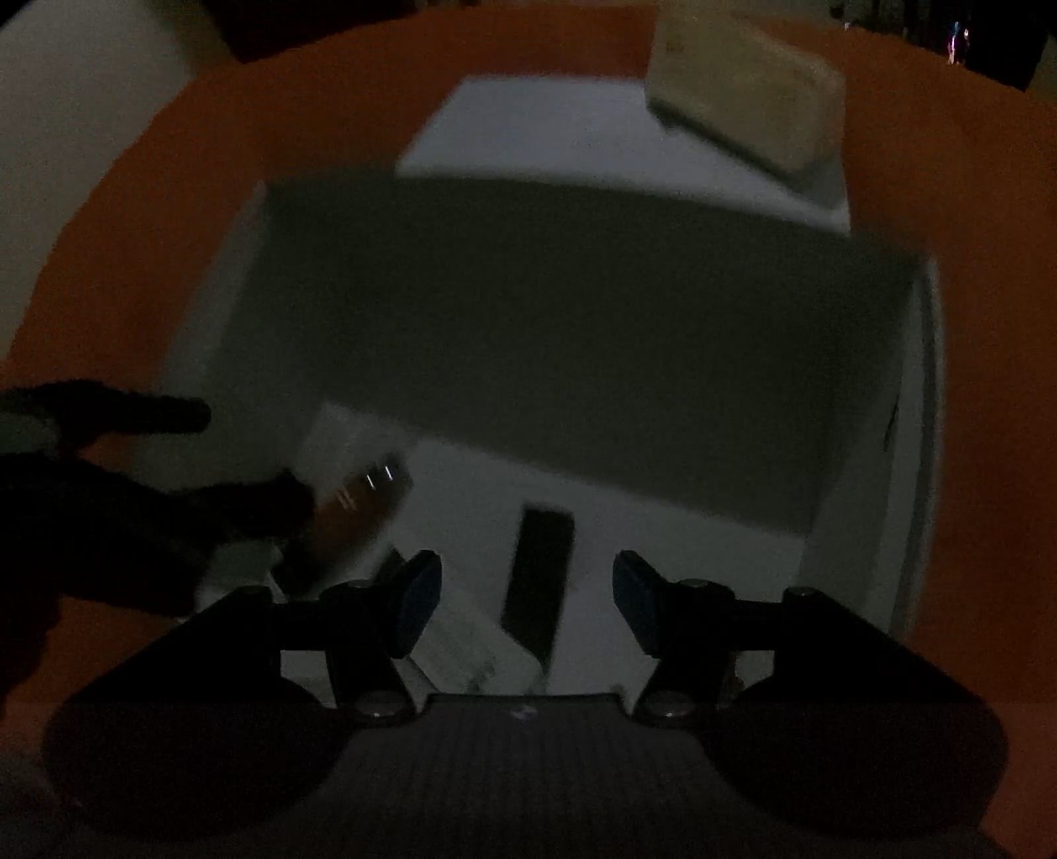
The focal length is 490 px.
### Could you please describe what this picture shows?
In a dimly lit scene, a gripper is positioned over an open pale box containing a brown object, a black rectangular object and a whitish item, with a dark hand at the left and an orange surface beneath.

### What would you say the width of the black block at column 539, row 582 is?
Close to 32 mm.

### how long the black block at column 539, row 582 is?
around 81 mm

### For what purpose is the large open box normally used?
It is normally used to hold or store items.

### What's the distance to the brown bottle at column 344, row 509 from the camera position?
The depth is 298 mm.

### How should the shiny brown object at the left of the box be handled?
Grip it gently and steadily.

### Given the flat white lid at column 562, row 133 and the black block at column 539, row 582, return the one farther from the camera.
The flat white lid is further.

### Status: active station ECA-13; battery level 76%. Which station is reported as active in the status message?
Station ECA-13.

